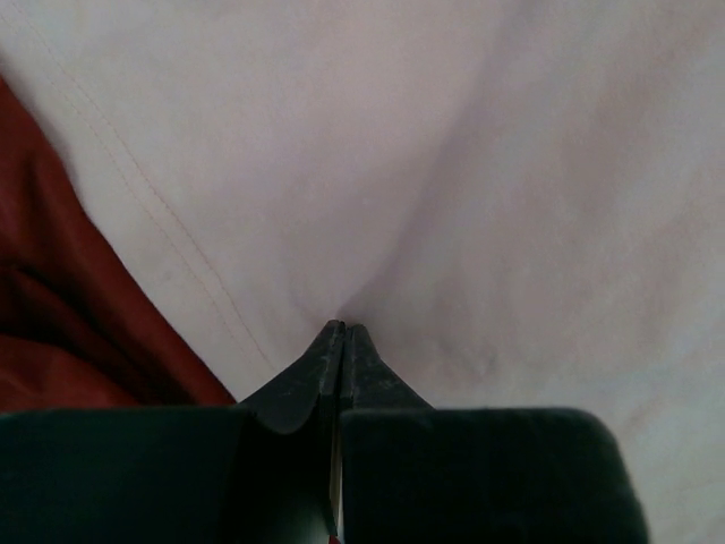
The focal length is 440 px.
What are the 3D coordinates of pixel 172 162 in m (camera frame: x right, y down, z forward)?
(-0.062, -0.037, 0.142)

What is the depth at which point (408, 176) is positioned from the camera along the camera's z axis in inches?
5.04

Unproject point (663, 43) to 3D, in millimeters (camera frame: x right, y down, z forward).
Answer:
(71, -56, 105)

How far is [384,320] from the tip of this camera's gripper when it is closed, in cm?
1.3

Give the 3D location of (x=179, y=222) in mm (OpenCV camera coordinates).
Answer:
(-63, -19, 149)

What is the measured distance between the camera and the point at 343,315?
0.487ft

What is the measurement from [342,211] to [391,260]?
0.02m

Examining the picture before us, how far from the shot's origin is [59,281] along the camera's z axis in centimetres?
15.5

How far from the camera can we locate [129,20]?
0.425 feet

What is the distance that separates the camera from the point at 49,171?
14.3 cm

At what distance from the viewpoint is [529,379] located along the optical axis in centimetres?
14.2

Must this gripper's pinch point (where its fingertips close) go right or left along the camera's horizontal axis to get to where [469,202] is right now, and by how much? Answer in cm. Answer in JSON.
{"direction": "right", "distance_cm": 3.6}

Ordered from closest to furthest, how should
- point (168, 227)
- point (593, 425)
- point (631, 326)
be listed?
1. point (593, 425)
2. point (631, 326)
3. point (168, 227)

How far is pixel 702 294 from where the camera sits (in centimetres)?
12.2

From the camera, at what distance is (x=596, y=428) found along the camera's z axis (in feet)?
0.11

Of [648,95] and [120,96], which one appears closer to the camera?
[648,95]

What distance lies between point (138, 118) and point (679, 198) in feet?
0.52

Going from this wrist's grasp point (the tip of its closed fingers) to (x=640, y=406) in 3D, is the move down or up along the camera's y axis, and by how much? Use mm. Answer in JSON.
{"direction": "down", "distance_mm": 24}

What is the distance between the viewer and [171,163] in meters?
0.14

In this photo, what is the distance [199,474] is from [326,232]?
0.10m

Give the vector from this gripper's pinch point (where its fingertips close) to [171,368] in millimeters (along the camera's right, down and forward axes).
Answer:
(-66, 17, 13)

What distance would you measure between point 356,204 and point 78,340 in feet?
0.35

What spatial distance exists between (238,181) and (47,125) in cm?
6.7

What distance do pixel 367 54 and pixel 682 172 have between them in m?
0.09

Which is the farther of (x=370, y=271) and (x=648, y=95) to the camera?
(x=370, y=271)

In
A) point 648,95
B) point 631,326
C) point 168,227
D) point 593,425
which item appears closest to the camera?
point 593,425

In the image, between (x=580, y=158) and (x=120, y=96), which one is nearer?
(x=580, y=158)
